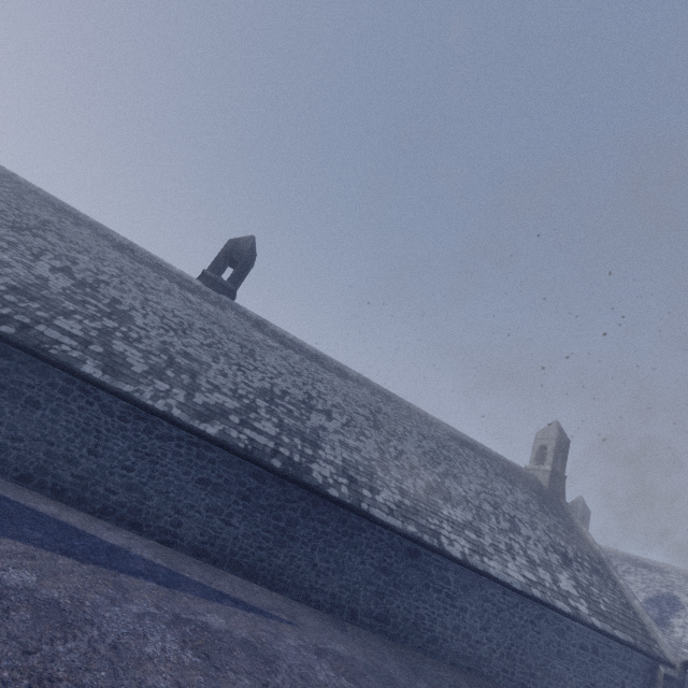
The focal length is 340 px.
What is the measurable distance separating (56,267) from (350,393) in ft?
41.5

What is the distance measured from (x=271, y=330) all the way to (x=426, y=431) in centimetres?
968

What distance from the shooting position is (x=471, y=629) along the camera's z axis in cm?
1124

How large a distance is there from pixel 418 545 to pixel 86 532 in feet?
30.6

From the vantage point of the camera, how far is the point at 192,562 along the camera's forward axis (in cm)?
882

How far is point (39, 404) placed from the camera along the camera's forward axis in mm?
8820

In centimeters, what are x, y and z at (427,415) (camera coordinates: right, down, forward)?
(481, 413, 1986)

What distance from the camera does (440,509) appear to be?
1315cm

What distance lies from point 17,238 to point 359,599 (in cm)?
1668

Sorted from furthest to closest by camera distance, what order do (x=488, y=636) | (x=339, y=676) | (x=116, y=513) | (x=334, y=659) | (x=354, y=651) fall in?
(x=488, y=636) → (x=116, y=513) → (x=354, y=651) → (x=334, y=659) → (x=339, y=676)

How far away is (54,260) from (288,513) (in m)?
12.1

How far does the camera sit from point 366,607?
10305 millimetres

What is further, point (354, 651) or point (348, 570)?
point (348, 570)

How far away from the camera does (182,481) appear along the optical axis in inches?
373

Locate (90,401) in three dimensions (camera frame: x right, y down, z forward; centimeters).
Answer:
(-678, 154, 921)

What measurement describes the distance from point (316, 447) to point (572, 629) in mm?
11484

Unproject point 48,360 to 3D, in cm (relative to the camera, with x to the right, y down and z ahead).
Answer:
(-769, 43, 896)

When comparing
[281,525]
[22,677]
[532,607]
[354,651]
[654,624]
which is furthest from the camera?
[654,624]

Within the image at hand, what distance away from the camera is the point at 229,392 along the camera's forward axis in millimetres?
11844

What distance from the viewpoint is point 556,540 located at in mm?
16266

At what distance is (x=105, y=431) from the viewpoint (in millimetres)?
9164

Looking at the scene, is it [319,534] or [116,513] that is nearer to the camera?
[116,513]

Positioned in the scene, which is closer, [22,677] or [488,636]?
[22,677]
